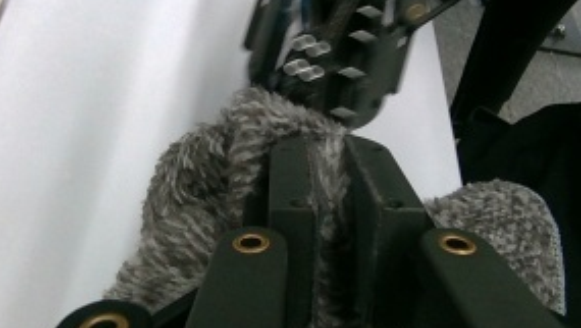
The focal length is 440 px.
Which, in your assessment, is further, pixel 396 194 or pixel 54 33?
pixel 54 33

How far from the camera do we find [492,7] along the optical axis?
447 mm

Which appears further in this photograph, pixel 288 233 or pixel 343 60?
pixel 343 60

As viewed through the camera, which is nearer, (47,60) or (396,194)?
(396,194)

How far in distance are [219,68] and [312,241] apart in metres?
0.23

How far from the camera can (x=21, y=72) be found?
26.4 centimetres

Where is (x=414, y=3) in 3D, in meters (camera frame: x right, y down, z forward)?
(0.045, -0.058, 0.157)

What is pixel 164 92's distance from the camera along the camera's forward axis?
0.27m

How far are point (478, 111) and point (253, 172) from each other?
1.662 feet

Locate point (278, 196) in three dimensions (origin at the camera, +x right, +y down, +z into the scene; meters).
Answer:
(-0.002, 0.006, 0.079)

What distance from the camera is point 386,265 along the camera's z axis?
0.255ft

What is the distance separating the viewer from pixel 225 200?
98 millimetres

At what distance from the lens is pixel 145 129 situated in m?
0.26

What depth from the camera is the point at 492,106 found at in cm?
55.2

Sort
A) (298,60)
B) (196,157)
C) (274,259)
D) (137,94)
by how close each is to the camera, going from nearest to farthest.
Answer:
(274,259) < (196,157) < (298,60) < (137,94)

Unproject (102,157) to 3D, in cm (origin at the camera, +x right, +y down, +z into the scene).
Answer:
(-10.4, -0.4, 24.5)

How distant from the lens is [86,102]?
260 millimetres

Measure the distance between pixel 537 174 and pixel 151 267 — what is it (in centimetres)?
36.9

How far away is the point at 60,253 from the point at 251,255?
0.19m

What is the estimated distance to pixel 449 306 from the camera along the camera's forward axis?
2.37 inches

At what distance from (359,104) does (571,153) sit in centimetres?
29.9

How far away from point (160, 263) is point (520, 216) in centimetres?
8.8

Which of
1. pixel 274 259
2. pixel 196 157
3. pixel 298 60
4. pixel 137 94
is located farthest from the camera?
pixel 137 94
